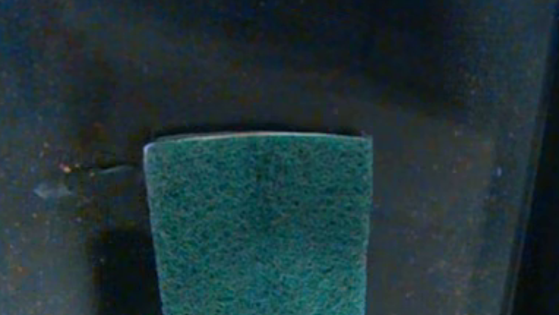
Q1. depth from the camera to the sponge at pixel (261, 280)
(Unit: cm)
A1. 13.0cm

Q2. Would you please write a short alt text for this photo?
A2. A green, rough-textured pad lies on a dark, speckled surface.

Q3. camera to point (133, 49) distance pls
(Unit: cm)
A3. 14.2cm

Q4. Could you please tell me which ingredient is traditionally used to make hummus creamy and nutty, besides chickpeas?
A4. Tahini (sesame paste)

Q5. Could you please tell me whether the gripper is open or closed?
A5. No gripper fingers can be clearly seen in this photo, so I can't tell whether it is open or closed.

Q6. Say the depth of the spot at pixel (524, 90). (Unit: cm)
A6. 15.8cm

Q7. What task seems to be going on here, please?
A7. Unclear; possibly handling a scouring pad

